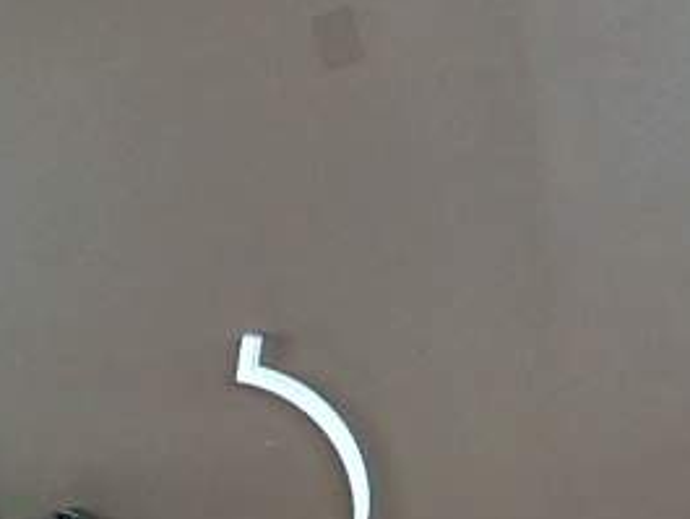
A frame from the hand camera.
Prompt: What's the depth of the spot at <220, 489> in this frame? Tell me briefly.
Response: The spot at <220, 489> is at a depth of 57.4 cm.

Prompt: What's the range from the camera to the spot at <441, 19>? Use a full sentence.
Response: The spot at <441, 19> has a depth from the camera of 56.2 cm.

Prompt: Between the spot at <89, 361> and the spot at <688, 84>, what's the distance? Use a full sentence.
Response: The direct distance between the spot at <89, 361> and the spot at <688, 84> works out to 36.6 cm.

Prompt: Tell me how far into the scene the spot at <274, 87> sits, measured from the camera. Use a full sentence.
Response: By my estimate, the spot at <274, 87> is 56.8 cm from the camera.

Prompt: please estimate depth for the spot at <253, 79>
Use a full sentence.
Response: From the viewpoint of this photo, the spot at <253, 79> is 56.9 cm away.

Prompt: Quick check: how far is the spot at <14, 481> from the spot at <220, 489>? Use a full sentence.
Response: distance from the spot at <14, 481> to the spot at <220, 489> is roughly 12.0 cm

